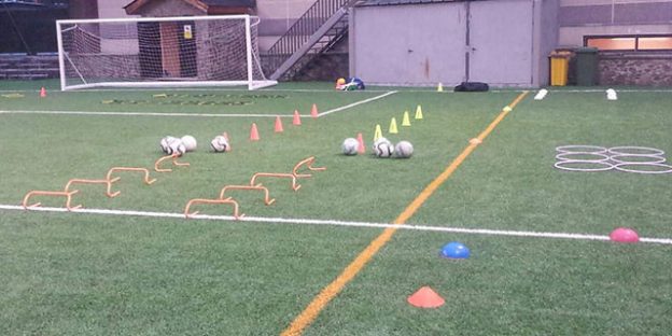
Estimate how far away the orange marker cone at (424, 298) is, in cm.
443.4
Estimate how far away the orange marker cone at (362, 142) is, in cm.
1039.8
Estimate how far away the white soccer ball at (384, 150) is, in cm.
975.8
